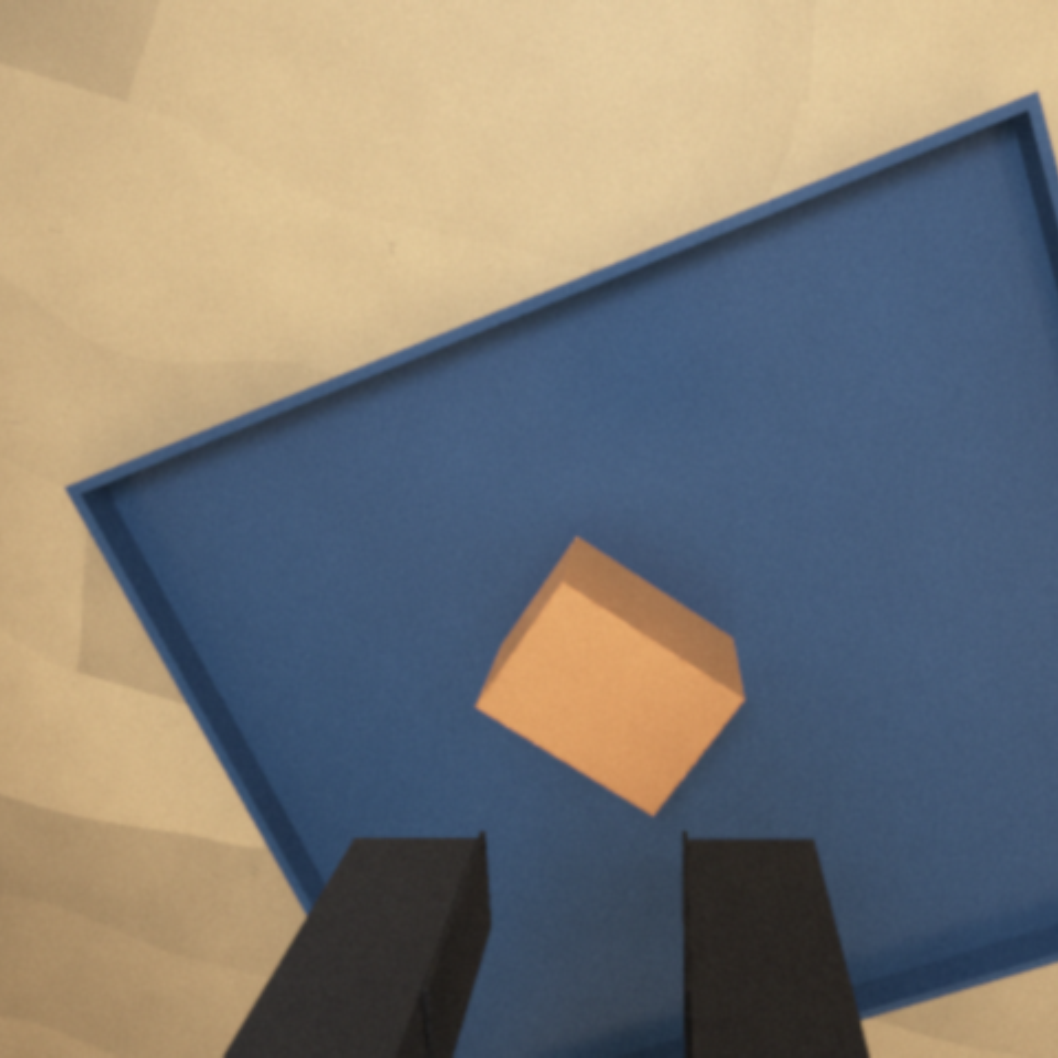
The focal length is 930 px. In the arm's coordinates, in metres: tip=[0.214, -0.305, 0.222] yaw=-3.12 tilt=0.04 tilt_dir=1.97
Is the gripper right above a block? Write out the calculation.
Block: at (613, 677)
Spot straight below the gripper: (634, 493)
Gap right in the image ≈ -0.005 m
Gap up in the image ≈ -0.037 m
Image right, in the arm's axes = (cos(yaw), sin(yaw)) = (cos(-3.12), sin(-3.12)) = (-1.000, -0.022)
Image up, in the arm's axes = (-sin(yaw), cos(yaw)) = (0.022, -1.000)
Move = gap right · image right + gap up · image up = -0.005 · (-1.000, -0.022) + (-0.037) · (0.022, -1.000) = (0.004, 0.037) m
Goal = tip + move = (0.214, -0.305) + (0.004, 0.037) = (0.218, -0.268) m
Length of the move = √(0.004² + 0.037²) = 0.037 m
Lined up (within 0.02 m)? 0.037 ≥ 0.02, so no
